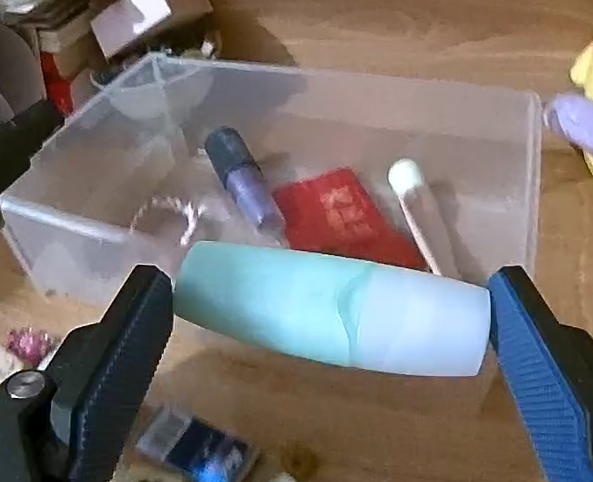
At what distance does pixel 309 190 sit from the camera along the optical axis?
33.4cm

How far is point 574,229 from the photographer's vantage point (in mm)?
290

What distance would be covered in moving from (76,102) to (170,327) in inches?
13.50

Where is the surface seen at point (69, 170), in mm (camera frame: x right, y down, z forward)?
(-133, -37, 296)

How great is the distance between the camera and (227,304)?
117 millimetres

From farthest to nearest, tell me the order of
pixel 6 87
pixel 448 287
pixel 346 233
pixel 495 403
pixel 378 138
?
pixel 6 87
pixel 378 138
pixel 346 233
pixel 495 403
pixel 448 287

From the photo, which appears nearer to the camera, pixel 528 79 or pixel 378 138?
pixel 378 138

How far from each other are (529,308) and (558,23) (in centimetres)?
33.2

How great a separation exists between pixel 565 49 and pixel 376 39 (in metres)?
0.149

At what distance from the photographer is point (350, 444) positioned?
8.67 inches

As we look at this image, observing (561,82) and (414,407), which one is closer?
(414,407)

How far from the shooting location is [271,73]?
31.7 cm

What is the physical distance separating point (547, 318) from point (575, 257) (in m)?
0.213

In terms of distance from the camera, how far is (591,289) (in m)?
0.258

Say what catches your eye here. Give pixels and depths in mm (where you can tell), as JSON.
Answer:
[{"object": "blue packet", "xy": [204, 451], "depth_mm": 217}, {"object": "teal tube", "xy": [335, 316], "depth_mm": 111}, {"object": "red packet", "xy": [343, 216], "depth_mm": 308}, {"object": "purple bottle", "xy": [242, 176], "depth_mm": 322}, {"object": "white-tipped stick", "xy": [412, 207], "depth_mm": 295}, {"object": "clear plastic bin", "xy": [526, 162]}]

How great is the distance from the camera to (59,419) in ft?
0.241

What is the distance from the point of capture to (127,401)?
90mm

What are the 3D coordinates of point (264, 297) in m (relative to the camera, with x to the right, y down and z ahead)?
(-0.007, 0.012, 0.115)
